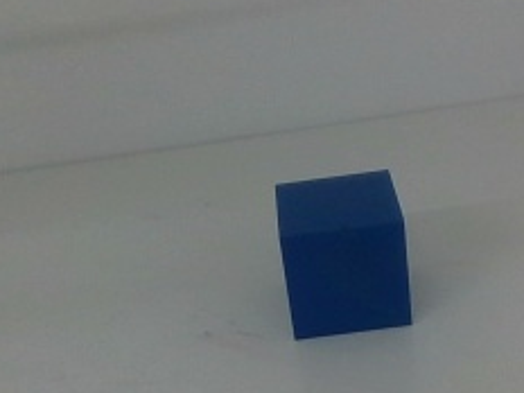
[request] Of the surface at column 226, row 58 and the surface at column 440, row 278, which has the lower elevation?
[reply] the surface at column 440, row 278
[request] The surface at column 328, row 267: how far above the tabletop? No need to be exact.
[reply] 4 cm
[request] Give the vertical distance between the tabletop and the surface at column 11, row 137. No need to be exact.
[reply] 2 cm
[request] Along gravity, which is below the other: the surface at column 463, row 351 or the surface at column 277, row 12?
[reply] the surface at column 463, row 351
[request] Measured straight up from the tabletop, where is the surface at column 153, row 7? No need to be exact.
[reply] 9 cm
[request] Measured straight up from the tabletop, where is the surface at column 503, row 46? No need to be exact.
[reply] 4 cm
